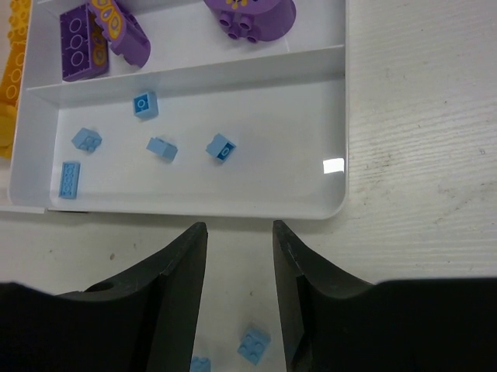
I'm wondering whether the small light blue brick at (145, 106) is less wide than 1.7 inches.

yes

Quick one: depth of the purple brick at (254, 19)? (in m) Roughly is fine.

0.20 metres

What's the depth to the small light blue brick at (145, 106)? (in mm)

245 millimetres

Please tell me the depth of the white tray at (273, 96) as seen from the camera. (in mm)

222 millimetres

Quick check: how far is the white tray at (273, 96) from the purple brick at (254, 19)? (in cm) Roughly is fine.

5 centimetres

